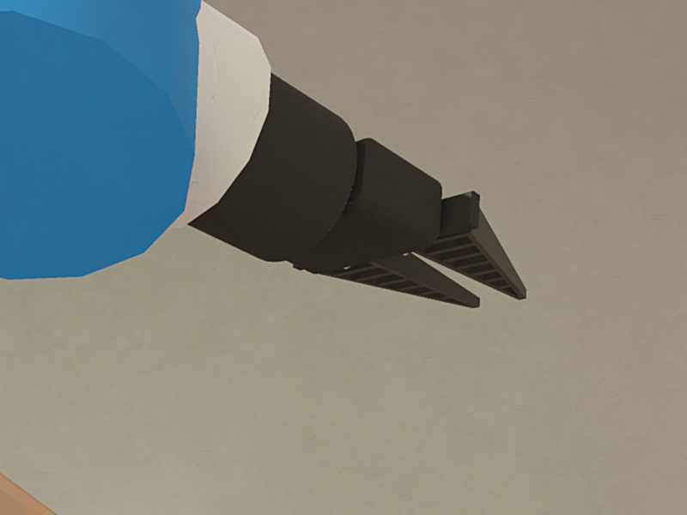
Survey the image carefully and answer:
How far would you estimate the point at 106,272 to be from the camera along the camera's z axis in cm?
208.1

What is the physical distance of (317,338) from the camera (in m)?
1.986

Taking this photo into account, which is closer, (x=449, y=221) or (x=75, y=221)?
(x=75, y=221)

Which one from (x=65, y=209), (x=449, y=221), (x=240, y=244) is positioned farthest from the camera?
(x=449, y=221)

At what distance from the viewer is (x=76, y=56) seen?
0.984 ft

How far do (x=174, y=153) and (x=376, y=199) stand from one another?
12.0cm

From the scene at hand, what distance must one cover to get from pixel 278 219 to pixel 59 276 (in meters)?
0.088

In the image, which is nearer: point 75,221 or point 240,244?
point 75,221

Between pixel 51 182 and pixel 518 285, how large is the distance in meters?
0.263

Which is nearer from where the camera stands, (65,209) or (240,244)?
(65,209)

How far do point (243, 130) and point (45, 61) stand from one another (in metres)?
0.092

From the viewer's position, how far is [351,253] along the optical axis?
0.472 meters

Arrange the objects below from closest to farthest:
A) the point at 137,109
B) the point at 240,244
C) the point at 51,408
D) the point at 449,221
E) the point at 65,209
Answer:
the point at 137,109, the point at 65,209, the point at 240,244, the point at 449,221, the point at 51,408

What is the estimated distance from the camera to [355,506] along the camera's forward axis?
1.759 meters

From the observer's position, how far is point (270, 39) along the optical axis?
257.6cm

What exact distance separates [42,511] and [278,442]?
114.5 cm

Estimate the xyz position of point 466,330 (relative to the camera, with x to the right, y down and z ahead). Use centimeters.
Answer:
(22.6, 13.5, 200.4)

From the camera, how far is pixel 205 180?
0.379m

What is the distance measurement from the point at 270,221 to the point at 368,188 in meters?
0.042

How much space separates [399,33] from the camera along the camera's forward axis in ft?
8.537

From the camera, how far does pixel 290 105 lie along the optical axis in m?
0.409

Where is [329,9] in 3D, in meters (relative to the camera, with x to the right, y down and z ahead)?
(-0.035, -0.603, 2.661)

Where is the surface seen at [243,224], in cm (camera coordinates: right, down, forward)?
(-3.8, -1.2, 41.2)
